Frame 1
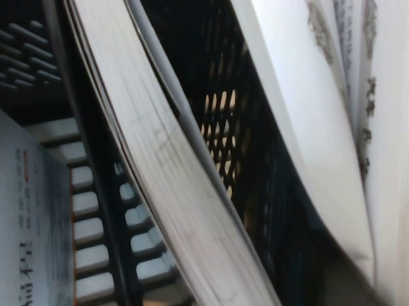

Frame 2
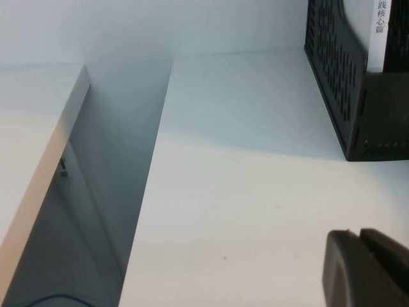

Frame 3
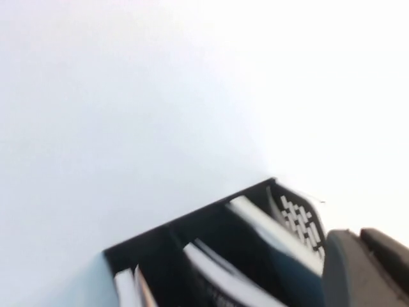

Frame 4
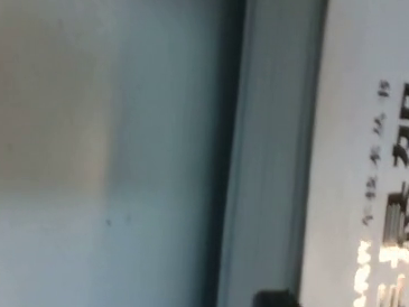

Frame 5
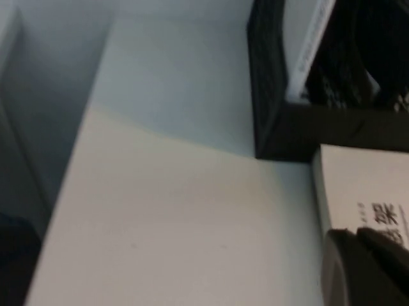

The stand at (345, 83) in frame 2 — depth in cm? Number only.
39.0
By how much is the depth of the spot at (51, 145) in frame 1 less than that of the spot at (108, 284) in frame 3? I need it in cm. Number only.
16.1
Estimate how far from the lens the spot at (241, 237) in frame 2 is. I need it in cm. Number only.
32.0
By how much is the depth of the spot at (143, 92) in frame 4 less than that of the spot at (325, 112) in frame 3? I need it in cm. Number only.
45.0
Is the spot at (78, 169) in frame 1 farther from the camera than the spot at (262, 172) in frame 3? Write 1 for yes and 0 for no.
0
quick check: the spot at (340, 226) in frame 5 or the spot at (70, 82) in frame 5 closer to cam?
spot at (340, 226) in frame 5
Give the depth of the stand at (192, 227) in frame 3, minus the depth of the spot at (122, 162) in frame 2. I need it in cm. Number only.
-22.6
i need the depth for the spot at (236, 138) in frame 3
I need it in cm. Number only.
54.6
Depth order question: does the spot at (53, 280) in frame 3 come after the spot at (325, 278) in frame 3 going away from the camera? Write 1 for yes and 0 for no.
1
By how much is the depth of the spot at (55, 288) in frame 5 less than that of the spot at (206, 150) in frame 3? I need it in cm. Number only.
20.6
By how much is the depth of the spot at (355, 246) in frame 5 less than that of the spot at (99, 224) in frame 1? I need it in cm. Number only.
25.5
